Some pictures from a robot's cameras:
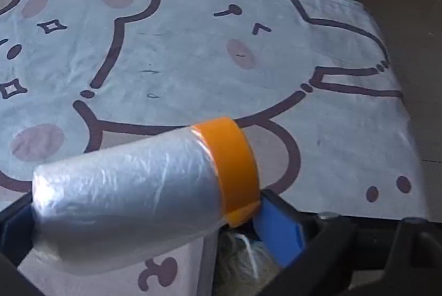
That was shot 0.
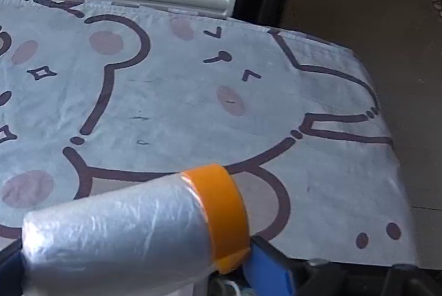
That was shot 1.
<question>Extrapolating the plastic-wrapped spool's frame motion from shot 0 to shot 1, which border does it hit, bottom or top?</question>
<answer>bottom</answer>
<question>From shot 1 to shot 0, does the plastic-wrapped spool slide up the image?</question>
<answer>yes</answer>
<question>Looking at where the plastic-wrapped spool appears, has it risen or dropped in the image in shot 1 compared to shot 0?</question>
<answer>dropped</answer>
